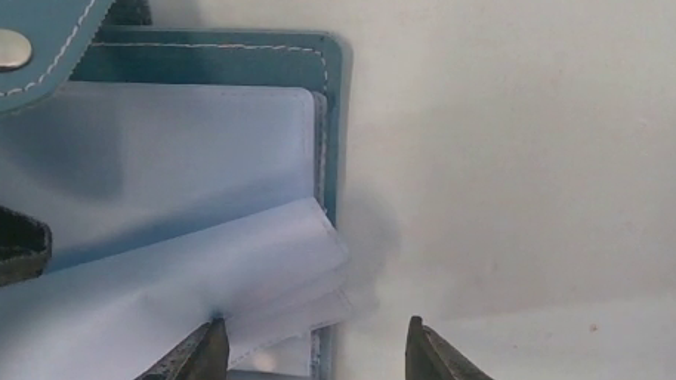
Question: How far ahead along the tool axis is the card holder @ (269, 71) from the TCP in centimeters? Just the number.
Answer: 3.7

Question: Tell me if the tool tip is pointed at the card holder @ (269, 71) with no more than 2.3 centimeters of miss.
Answer: No.

